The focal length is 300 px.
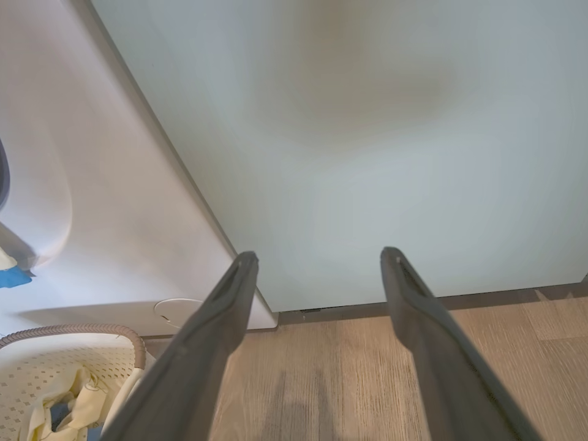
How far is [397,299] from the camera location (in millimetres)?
88

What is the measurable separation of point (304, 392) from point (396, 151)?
36.5 centimetres

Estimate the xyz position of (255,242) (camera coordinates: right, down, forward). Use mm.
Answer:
(-41, 24, 327)

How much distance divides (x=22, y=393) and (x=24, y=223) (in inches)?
12.03

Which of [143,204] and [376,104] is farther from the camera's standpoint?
[143,204]

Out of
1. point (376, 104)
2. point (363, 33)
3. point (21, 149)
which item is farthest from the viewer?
point (21, 149)

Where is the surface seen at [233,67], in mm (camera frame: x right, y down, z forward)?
(-39, -100, 199)

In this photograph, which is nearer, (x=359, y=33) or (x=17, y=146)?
(x=359, y=33)

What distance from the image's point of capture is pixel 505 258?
12.95 inches

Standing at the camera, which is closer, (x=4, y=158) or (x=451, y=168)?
(x=451, y=168)

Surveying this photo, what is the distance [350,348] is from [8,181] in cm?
46.2

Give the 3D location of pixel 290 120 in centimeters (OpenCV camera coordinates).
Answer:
(-0.2, -7.3, 22.4)

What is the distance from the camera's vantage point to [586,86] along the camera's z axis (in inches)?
7.40

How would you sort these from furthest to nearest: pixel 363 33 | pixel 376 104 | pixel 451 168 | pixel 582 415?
pixel 582 415 > pixel 451 168 > pixel 376 104 > pixel 363 33

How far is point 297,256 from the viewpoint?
0.342 metres

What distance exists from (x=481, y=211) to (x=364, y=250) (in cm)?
12.3

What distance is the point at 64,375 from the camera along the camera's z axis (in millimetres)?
473

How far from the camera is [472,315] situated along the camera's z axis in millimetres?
449

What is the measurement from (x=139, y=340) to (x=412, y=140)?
0.382 m

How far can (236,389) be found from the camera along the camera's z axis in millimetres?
458

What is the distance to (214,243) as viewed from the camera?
33.2 cm

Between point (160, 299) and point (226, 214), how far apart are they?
0.684 feet

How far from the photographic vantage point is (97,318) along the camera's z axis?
47.8cm
